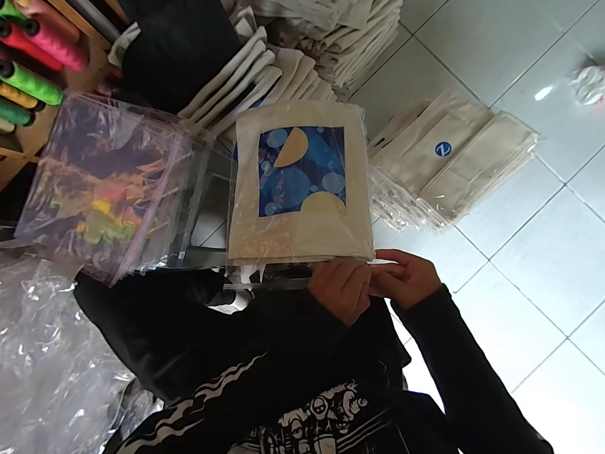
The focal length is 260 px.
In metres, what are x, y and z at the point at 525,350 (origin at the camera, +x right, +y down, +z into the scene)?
(0.842, 0.465, 0.967)

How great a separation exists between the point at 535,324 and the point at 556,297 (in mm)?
126

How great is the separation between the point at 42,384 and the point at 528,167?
4.915ft

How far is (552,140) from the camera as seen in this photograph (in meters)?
1.019

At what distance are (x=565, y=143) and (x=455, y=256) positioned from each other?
0.631 metres

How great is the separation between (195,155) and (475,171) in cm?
62.4

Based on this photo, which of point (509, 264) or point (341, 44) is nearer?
point (341, 44)

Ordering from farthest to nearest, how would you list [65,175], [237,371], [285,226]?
[65,175], [285,226], [237,371]

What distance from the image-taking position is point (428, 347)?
324 millimetres

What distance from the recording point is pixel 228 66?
1.963ft

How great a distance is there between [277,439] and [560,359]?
1222 millimetres

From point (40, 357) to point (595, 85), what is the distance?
1741 mm

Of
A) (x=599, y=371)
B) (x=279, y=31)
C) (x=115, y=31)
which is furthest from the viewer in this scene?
(x=599, y=371)

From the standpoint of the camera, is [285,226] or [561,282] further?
[561,282]

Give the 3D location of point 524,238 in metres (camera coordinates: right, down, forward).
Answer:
(0.834, 0.043, 0.960)

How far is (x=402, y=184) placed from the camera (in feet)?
2.067

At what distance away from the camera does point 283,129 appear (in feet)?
1.457

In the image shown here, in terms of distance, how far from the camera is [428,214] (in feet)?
2.005

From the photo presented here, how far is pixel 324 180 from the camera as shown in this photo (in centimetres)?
40.2

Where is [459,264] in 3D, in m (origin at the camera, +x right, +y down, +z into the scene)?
(0.579, 0.137, 0.945)

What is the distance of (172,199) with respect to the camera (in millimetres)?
462

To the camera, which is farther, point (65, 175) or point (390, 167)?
point (390, 167)

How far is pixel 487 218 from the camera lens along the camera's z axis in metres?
0.949
